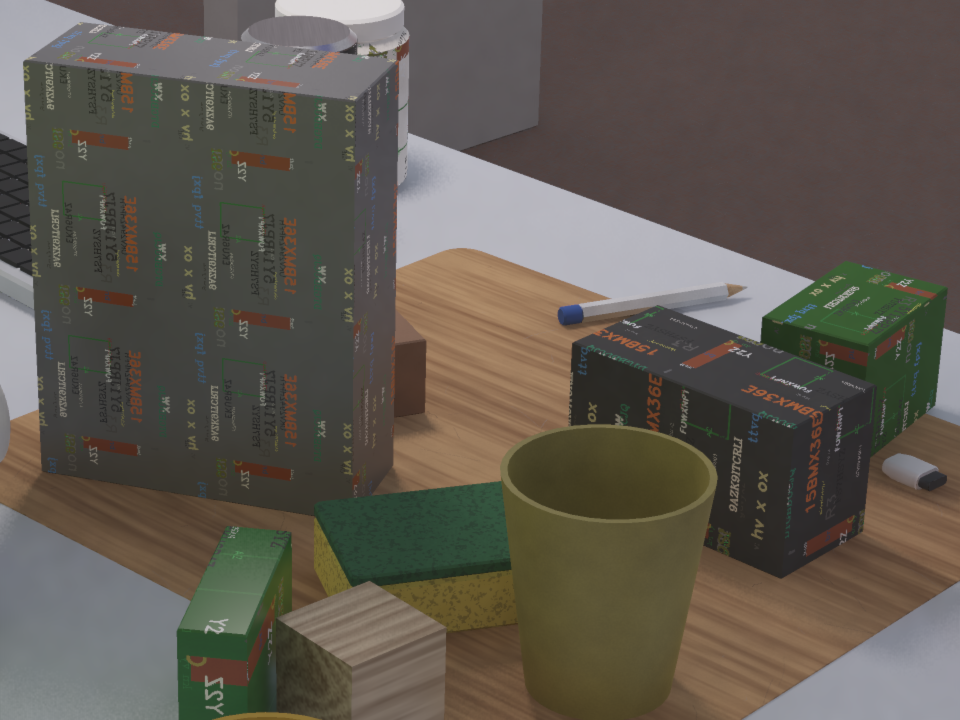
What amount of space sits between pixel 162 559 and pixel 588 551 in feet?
0.803

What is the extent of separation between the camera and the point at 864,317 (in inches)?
52.10

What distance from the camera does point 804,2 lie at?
443.3cm

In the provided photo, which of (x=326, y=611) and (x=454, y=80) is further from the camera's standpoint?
(x=454, y=80)

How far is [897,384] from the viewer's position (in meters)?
1.337

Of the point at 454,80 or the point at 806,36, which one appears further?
the point at 806,36

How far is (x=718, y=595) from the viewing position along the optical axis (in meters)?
1.204

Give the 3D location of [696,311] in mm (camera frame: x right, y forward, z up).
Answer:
(119, 1495, 27)

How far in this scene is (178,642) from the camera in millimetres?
1035

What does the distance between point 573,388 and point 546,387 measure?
0.126 metres

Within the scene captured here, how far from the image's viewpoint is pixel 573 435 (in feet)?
3.706

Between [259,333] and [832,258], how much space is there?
2.266 m

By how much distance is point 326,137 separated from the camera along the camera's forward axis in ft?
3.879

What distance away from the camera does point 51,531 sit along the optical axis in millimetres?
1244

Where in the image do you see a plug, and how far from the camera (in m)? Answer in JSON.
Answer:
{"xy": [913, 472], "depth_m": 1.301}

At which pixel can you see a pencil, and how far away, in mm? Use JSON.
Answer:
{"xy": [646, 301], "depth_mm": 1484}

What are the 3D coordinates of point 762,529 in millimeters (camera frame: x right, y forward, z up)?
(127, 1217, -76)

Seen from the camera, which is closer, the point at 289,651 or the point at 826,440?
the point at 289,651

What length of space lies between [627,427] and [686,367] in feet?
0.384
